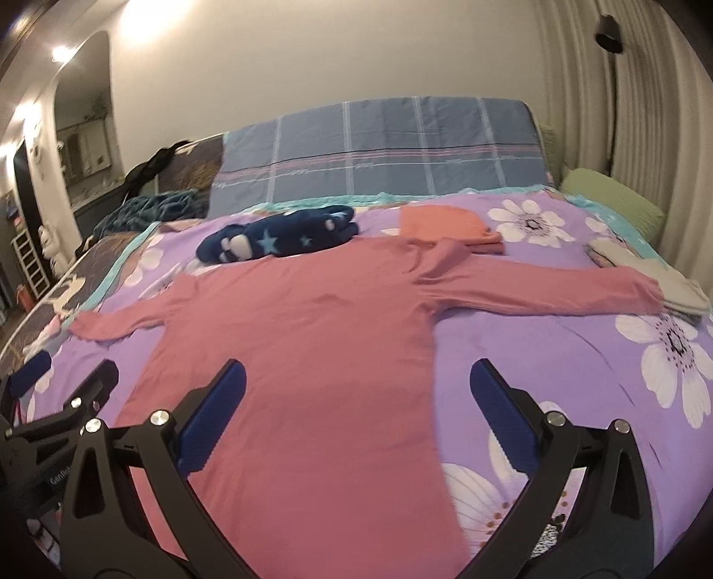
more distant: the surface at (384, 167) or the surface at (501, 354): The surface at (384, 167).
the surface at (256, 146) camera range: 104 centimeters.
further back: the surface at (546, 208) or the surface at (386, 82): The surface at (386, 82).
range to the surface at (440, 174): 99 centimeters.
